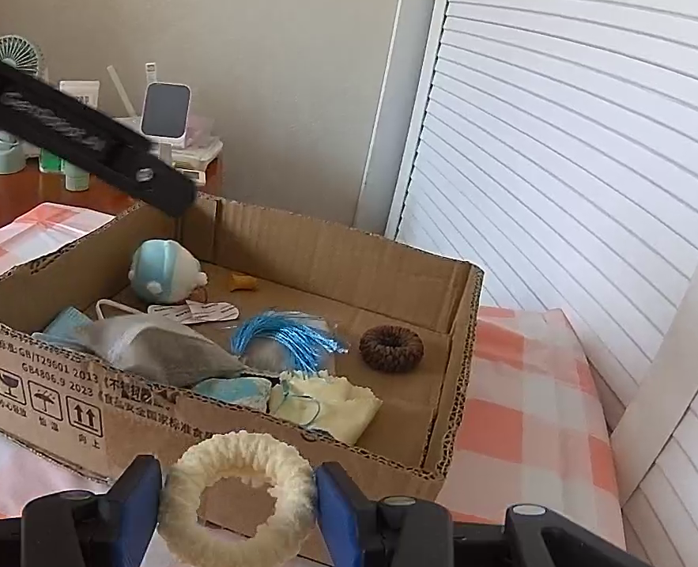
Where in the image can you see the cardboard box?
(227, 417)

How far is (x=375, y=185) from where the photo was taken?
112.3 centimetres

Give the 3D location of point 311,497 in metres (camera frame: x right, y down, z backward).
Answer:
(-0.008, 0.051, -0.135)

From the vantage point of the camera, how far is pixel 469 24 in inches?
33.21

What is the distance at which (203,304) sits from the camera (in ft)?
1.37

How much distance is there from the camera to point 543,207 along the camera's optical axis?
2.081 feet

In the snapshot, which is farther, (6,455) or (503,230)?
(503,230)

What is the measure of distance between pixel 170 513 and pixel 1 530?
0.166 ft

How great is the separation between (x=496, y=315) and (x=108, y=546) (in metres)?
0.50

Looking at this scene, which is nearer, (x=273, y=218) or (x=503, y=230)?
(x=273, y=218)

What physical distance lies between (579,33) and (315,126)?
0.59 metres

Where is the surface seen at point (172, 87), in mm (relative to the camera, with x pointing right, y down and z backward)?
(-238, -281, -776)

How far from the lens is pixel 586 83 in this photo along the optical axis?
1.826 feet

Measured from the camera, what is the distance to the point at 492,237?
0.75m

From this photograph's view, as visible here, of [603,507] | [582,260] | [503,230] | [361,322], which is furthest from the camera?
[503,230]

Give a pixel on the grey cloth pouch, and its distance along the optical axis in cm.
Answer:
(173, 351), 31.2 cm

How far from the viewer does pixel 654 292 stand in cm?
45.0

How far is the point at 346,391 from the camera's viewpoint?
33.6cm

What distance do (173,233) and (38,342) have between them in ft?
0.79

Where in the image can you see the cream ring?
(237,505)
